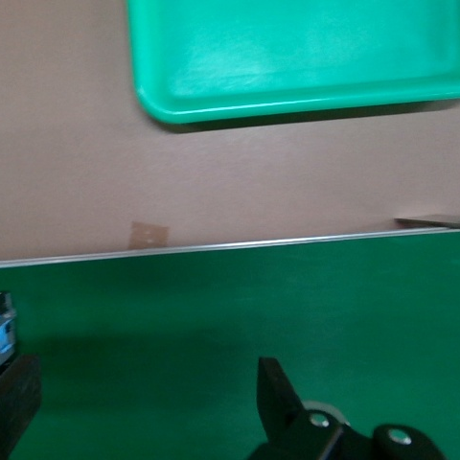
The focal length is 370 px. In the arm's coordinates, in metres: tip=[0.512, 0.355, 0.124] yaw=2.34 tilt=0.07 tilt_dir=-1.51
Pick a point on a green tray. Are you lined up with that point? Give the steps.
Green tray: pixel (214, 59)
Where the gripper would land: (163, 324)
Gap right in the picture: about 0.035 m
Gap up in the picture: about 0.179 m
Picture right, in the arm's axes = (cos(yaw), sin(yaw)) = (cos(2.34), sin(2.34)) = (-0.696, 0.718)
Picture up, in the arm's axes = (-sin(yaw), cos(yaw)) = (-0.718, -0.696)
Move = gap right * picture right + gap up * picture up = 0.035 * (-0.696, 0.718) + 0.179 * (-0.718, -0.696) = (-0.153, -0.099) m
Goal = tip + move = (0.512, 0.355) + (-0.153, -0.099) = (0.359, 0.256) m
Distance to move = sqrt((-0.153)^2 + (-0.099)^2) = 0.182 m
Lined up (within 0.02 m)? 0.182 >= 0.02, so no
